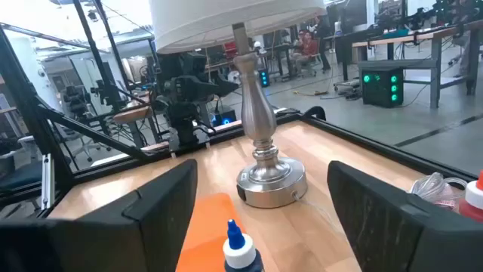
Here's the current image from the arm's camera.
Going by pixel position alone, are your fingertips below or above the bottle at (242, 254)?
above
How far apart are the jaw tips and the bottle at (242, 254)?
12.5 centimetres
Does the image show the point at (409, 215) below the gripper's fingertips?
yes
